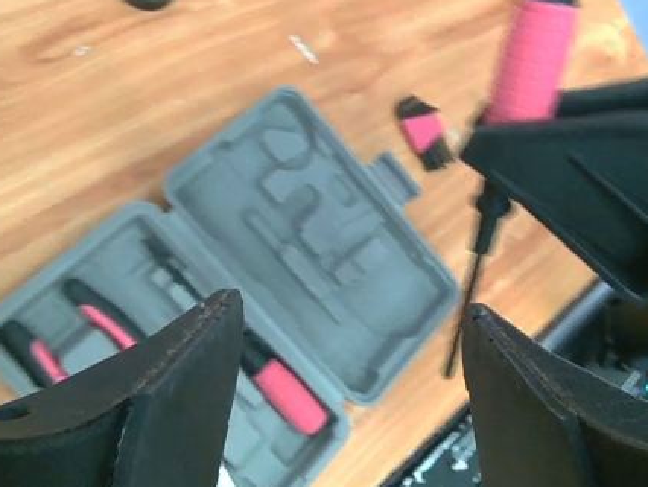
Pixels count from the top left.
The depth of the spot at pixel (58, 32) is 38.0 centimeters.
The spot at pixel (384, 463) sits 42.1 centimeters from the camera.
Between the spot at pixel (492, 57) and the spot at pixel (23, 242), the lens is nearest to the spot at pixel (23, 242).
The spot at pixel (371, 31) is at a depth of 47.8 centimeters.
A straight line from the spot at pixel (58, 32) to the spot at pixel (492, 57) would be 35.4 centimeters long.
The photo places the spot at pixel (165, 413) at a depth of 9.0 centimeters.
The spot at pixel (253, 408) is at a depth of 37.4 centimeters.
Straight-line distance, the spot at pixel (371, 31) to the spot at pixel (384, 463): 33.3 centimeters.
